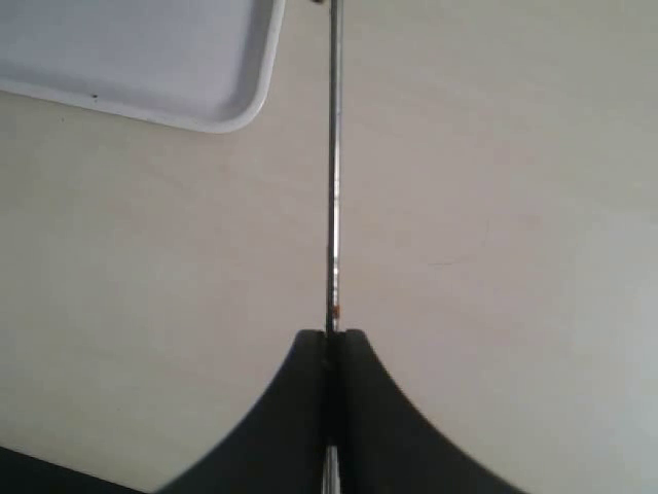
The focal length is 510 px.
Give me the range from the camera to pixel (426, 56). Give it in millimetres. 304
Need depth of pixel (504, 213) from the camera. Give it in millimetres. 311
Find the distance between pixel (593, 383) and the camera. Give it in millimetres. 318
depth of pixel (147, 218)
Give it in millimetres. 307
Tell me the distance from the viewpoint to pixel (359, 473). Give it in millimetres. 66
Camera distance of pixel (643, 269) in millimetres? 314
